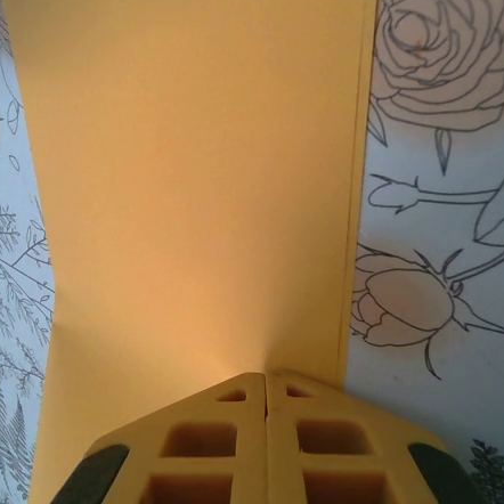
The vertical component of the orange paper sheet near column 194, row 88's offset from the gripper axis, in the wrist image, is 5.9 cm up.
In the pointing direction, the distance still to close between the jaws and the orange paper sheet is 1.6 cm.
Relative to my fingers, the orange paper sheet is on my left.
